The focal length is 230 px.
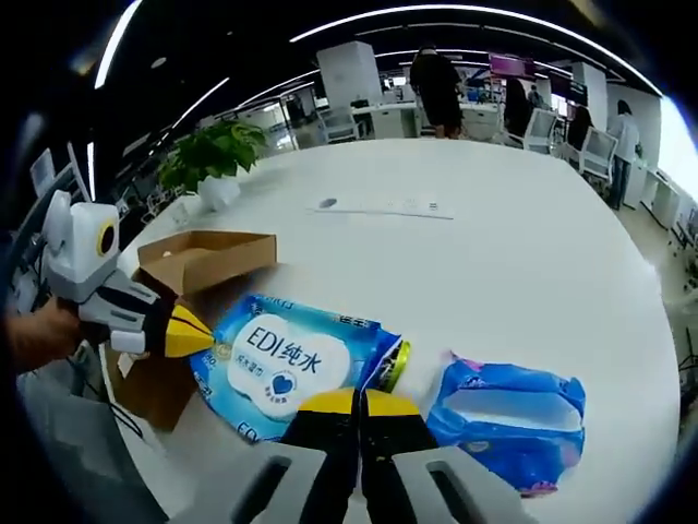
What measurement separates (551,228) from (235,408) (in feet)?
1.562

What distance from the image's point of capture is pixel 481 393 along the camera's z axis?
10.9 cm

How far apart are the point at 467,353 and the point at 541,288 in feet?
0.441

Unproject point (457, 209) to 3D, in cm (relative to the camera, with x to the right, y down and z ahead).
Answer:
(16.9, -12.3, 35.8)

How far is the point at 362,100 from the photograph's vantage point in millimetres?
4022

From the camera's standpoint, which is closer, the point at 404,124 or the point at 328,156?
the point at 328,156

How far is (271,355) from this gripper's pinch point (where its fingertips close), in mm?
81

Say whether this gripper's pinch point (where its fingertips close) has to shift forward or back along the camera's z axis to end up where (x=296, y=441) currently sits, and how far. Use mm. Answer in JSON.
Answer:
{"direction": "back", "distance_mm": 66}

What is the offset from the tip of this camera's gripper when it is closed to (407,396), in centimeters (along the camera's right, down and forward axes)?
(3.0, 4.4, 4.9)

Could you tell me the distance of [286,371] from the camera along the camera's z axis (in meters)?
0.143

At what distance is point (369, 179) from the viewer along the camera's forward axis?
51.4 centimetres

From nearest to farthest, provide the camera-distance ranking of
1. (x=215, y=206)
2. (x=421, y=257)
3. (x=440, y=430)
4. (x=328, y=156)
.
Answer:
(x=440, y=430)
(x=421, y=257)
(x=215, y=206)
(x=328, y=156)

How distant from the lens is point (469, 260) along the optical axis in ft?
0.890

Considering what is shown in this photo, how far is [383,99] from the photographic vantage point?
3973 mm

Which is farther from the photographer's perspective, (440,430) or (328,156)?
(328,156)

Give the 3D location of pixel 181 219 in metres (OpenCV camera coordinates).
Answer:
(-0.645, -0.221, 0.635)

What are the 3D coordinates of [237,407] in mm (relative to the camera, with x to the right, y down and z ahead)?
(-89, 93, 134)

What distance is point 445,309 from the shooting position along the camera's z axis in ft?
0.756

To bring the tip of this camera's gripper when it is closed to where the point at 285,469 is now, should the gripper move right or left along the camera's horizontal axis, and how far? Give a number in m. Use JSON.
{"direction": "left", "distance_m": 0.033}

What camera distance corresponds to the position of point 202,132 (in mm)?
460

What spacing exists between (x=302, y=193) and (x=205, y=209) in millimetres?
495

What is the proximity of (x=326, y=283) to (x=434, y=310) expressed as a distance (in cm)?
13.8

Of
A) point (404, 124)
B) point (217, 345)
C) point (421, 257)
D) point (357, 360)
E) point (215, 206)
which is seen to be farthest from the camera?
point (404, 124)

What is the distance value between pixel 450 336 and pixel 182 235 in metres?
0.553

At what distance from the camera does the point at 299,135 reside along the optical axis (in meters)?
4.346

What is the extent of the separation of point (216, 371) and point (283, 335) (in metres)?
0.069

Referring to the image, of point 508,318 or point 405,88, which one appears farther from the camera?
point 405,88
